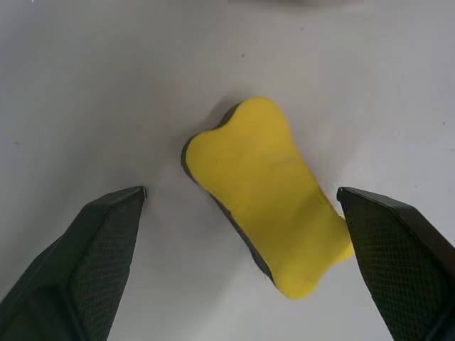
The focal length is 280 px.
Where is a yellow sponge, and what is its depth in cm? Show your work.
Pixel: (247, 161)
Opposite edges: (220, 124), (330, 266)
Size in pixels = sqrt((330 - 220)**2 + (266 - 124)**2) = 180 px
True size ~ 6.5 cm
Distance = focal length * true size / size in pixels = 280 * 6.5 / 180 = 10.1 cm
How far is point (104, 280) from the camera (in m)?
0.067
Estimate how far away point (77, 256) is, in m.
0.057
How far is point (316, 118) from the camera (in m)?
0.117
